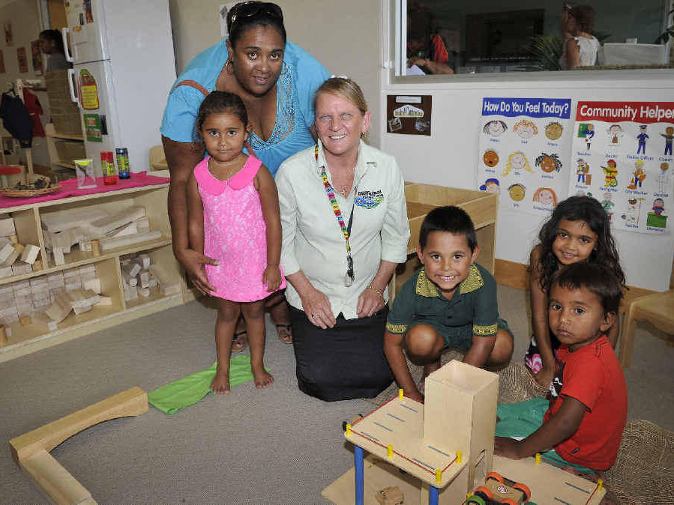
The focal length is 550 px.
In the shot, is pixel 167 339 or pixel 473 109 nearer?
pixel 167 339

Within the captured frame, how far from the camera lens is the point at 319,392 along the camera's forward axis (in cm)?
230

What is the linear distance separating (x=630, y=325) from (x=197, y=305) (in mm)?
2336

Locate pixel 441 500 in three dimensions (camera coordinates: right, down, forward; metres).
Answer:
(0.27, 0.64, 1.42)

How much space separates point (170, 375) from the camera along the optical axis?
2.55 metres

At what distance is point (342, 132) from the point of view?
2.11 m

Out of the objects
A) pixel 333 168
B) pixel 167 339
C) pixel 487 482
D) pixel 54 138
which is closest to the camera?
pixel 487 482

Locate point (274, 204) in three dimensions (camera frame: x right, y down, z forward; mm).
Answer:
(-259, -199, 2251)

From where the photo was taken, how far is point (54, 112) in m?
5.70

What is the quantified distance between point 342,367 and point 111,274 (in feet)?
5.35

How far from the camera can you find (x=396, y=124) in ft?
12.7

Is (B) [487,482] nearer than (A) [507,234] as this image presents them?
Yes

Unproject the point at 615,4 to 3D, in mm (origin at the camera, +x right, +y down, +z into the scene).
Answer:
(1530, -1363, 3007)

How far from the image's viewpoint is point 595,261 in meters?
2.20

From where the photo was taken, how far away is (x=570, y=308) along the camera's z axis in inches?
64.1

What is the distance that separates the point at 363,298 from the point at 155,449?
998 millimetres

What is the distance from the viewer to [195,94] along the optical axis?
2.32 meters

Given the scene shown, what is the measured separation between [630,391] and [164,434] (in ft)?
6.33

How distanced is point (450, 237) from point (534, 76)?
5.89 feet

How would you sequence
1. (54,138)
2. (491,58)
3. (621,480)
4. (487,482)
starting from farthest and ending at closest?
(54,138) → (491,58) → (621,480) → (487,482)

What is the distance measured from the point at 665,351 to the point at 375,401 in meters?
1.49

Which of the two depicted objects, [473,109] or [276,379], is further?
[473,109]

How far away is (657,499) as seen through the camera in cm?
171
